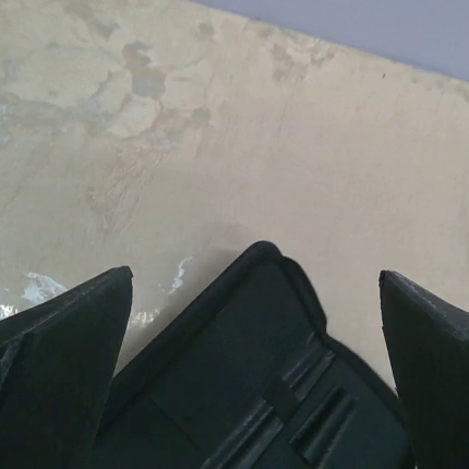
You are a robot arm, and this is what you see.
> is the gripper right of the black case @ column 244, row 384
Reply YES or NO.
YES
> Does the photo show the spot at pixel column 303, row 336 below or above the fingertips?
below
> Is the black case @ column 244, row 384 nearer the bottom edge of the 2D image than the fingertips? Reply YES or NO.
YES
